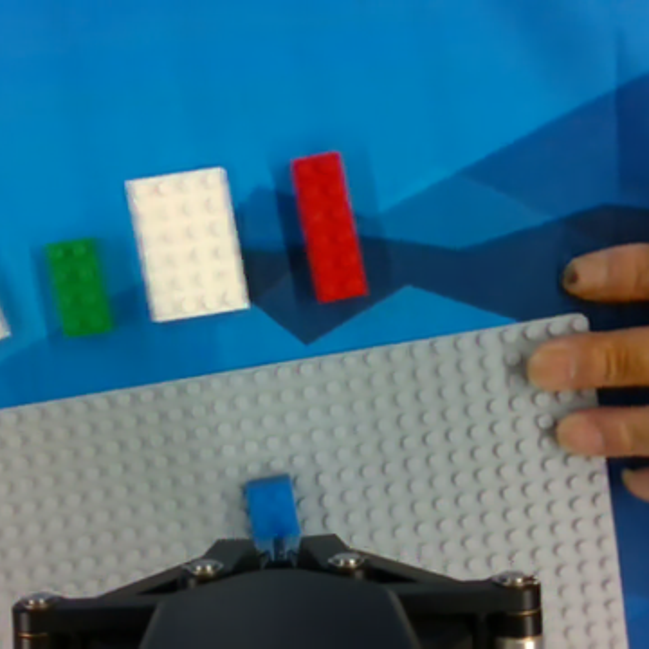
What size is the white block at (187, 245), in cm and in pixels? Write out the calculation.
Actual size ≈ 4.8 cm
Edges: (175, 174), (200, 314)
Size in pixels = √((200 - 175)² + (314 - 174)²) = 142 px
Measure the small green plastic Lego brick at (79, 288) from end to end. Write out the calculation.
Actual size ≈ 3.1 cm
Edges: (69, 242), (89, 333)
Size in pixels = √((89 - 69)² + (333 - 242)²) = 93 px
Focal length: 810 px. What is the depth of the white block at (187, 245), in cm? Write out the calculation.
Distance = focal length · actual size / size in pixels = 810 · 4.8 / 142 = 27.4 cm
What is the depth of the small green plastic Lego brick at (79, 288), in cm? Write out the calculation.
Distance = focal length · actual size / size in pixels = 810 · 3.1 / 93 = 27.0 cm
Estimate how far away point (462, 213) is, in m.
0.282
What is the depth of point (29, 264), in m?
0.281
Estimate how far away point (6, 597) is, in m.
0.292
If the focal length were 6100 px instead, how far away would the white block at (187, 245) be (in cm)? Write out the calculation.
Distance = focal length · actual size / size in pixels = 6100 · 4.8 / 142 = 206.2 cm
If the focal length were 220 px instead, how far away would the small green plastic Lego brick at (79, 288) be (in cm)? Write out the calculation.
Distance = focal length · actual size / size in pixels = 220 · 3.1 / 93 = 7.3 cm
